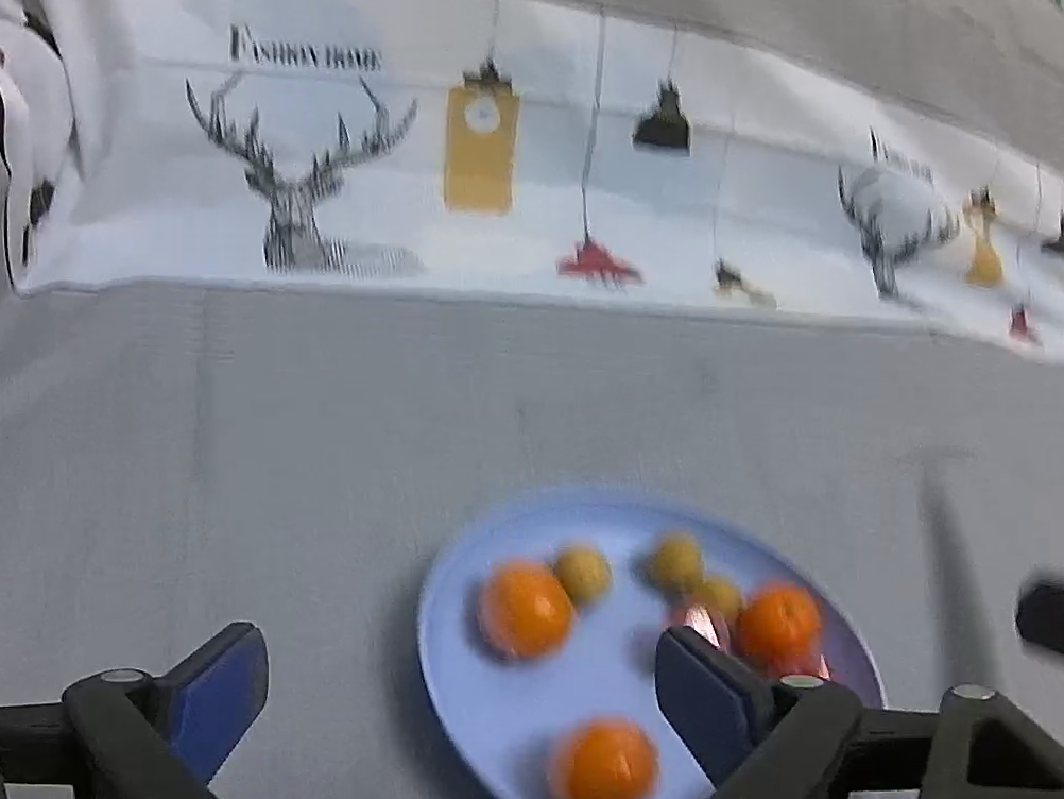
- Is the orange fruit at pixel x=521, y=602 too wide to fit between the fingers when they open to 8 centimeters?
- nope
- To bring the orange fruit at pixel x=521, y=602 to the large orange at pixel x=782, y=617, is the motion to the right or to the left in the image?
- right
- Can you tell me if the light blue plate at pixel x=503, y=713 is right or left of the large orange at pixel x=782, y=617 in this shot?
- left
